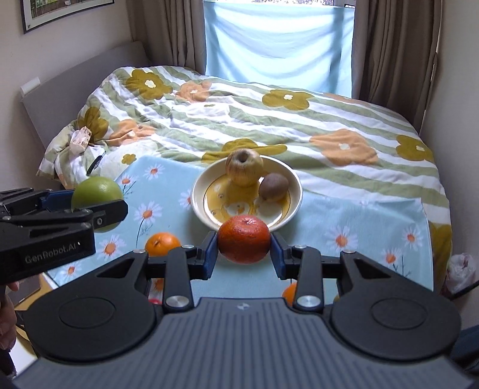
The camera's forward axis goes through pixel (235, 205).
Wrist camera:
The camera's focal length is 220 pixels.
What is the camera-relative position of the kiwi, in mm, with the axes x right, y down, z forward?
(55, 8, 391)

